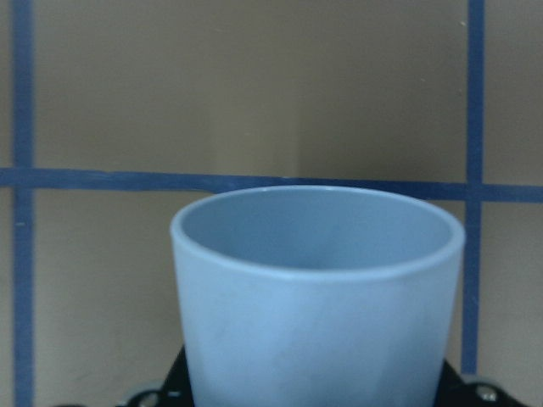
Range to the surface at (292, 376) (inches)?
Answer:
Approximately 4.3 in
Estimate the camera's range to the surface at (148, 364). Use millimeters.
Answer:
Approximately 199 mm
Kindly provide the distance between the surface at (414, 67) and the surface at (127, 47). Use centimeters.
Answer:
Approximately 14.9 cm
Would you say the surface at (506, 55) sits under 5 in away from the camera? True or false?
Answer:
False
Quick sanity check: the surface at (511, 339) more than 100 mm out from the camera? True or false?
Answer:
True
